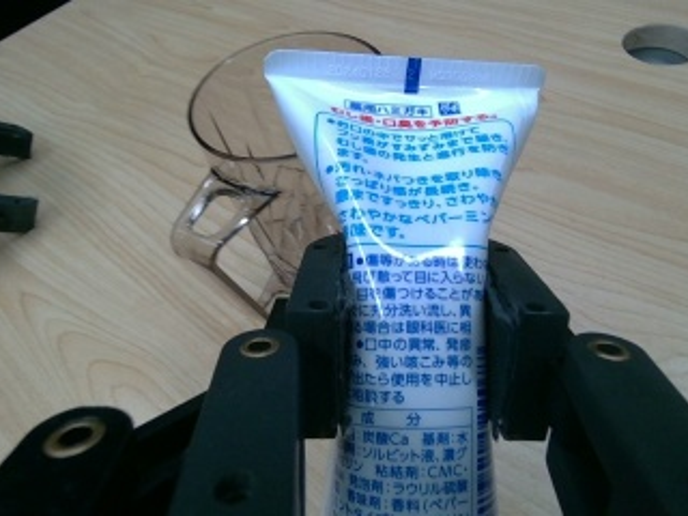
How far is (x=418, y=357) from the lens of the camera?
84mm

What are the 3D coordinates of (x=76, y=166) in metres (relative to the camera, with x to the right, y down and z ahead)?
(-0.190, -0.065, 0.342)

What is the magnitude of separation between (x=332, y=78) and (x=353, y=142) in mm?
15

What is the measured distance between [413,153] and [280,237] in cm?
10.8

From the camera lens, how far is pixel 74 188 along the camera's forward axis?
12.88 inches

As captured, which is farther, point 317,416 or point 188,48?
point 188,48

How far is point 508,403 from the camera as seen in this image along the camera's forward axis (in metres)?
0.077

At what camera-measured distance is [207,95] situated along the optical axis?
0.185 meters

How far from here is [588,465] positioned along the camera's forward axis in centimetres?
6.2

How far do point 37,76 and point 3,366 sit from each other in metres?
0.295

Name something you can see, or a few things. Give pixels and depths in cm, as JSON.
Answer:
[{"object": "mug", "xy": [239, 181], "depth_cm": 16.7}]

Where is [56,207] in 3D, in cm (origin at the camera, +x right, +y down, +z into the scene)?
(-19.0, -3.4, 31.9)

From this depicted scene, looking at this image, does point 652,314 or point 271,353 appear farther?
point 652,314

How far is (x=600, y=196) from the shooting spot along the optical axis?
24.2cm

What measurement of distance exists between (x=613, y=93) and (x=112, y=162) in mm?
339

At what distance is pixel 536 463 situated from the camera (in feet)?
0.581

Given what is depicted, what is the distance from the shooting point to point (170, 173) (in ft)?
1.041
